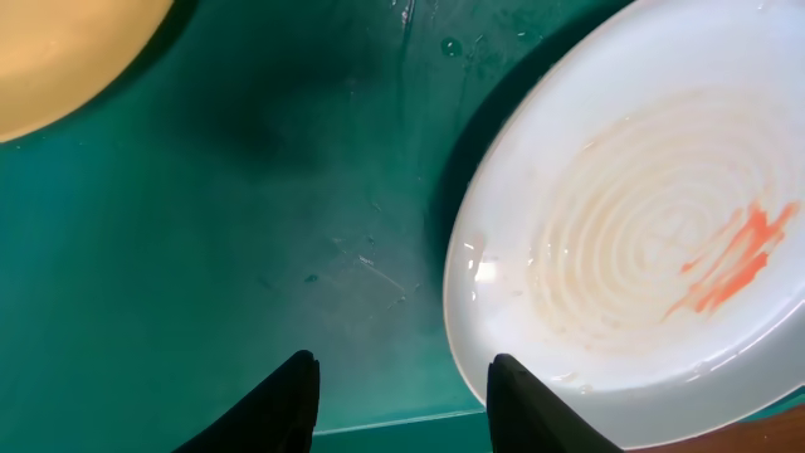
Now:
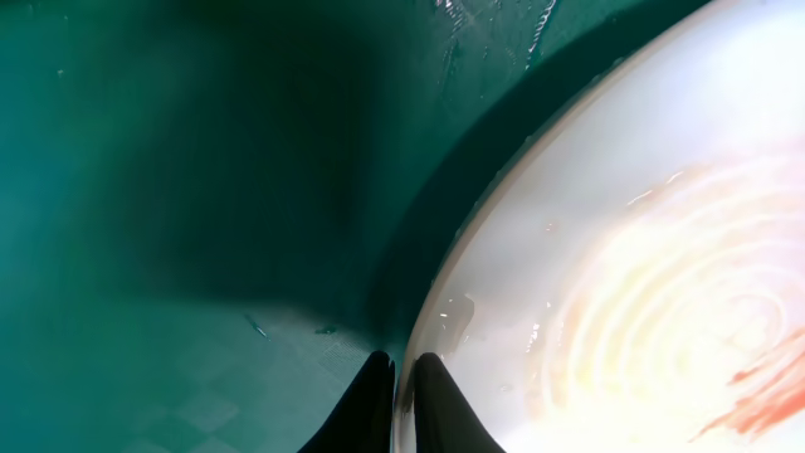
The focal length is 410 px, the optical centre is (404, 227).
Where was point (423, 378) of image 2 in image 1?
on the gripper
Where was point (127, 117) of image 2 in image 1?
[159, 152]
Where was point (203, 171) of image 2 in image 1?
[210, 177]
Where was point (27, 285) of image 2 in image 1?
[119, 268]
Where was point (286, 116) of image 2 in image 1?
[253, 133]
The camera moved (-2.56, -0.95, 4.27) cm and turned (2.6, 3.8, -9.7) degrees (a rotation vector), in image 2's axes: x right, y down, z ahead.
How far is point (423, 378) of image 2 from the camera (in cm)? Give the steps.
In image 1: it moves with the camera, so can't triangulate
Depth ≈ 8.0 cm
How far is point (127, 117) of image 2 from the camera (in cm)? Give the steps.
In image 1: (159, 152)
Lens distortion: small
Corrected for the turn = (159, 152) rotated by (-2.6, -3.8, 9.7) degrees = (139, 125)
Parallax in x = 139 − 127 = 12 px
Pixels from centre = 139 − 404 = -265 px
Depth = (focal length × move right − pixels from centre × move ahead) ÷ parallax = (410 × (-2.56) − (-265) × 4.27) ÷ 12 = (-1049.6 − (-1131.55)) ÷ 12 = 81.95 ÷ 12 = 6.8 cm
